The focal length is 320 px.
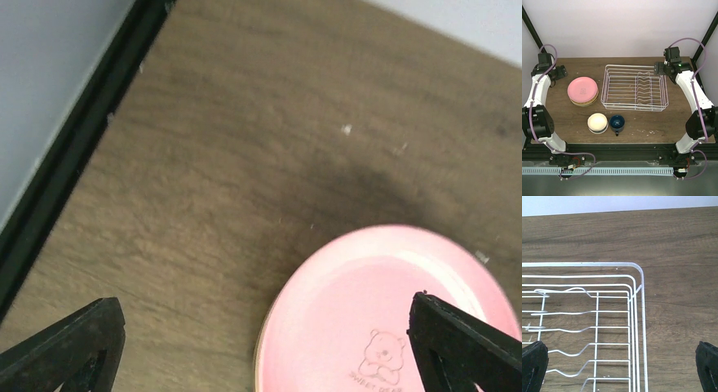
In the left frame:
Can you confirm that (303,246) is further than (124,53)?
No

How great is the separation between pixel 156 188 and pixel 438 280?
0.815ft

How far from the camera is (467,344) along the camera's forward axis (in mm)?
68

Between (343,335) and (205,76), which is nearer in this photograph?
(343,335)

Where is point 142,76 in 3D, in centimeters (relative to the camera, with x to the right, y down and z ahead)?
(-11.8, -11.8, 30.8)

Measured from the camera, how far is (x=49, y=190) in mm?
296

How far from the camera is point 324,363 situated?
0.777 feet

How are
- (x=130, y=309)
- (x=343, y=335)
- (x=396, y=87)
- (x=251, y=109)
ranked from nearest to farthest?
(x=343, y=335), (x=130, y=309), (x=251, y=109), (x=396, y=87)

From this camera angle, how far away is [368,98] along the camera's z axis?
335 millimetres

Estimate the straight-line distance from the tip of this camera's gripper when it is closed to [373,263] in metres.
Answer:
0.17

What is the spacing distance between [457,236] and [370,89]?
6.88 inches

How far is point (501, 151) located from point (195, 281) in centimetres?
34.7

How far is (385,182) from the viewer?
31.8 centimetres

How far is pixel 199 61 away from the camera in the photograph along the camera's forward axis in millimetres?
319

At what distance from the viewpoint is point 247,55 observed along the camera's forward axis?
32.8 centimetres

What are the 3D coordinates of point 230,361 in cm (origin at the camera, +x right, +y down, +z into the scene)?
(-2.8, 13.5, 26.5)

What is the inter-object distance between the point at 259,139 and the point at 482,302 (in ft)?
0.76

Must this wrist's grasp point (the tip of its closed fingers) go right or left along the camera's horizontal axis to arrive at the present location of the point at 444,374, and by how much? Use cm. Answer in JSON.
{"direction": "right", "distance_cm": 4.5}

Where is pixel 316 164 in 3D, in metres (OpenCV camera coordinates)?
(0.051, -0.033, 0.312)

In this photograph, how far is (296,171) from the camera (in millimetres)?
308

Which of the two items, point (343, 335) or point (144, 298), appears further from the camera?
point (144, 298)

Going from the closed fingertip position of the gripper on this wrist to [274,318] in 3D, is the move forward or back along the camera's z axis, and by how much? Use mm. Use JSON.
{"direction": "forward", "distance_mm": 121}

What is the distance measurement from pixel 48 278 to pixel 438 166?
0.38m

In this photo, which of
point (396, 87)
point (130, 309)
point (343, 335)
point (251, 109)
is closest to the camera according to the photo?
point (343, 335)

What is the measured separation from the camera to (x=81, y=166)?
0.994 feet

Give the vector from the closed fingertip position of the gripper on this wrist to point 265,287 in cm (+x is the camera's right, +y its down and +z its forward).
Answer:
(0.1, 4.3, 18.7)

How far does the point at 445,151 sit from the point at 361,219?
12.2 cm
